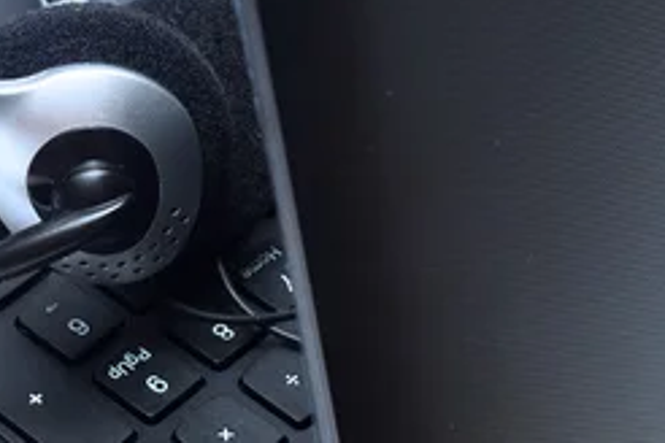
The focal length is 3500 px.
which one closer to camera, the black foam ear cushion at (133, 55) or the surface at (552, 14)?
the surface at (552, 14)
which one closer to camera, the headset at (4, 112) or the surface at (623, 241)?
the surface at (623, 241)
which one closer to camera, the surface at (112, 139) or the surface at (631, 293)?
the surface at (631, 293)
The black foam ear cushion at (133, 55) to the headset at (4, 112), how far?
28 millimetres
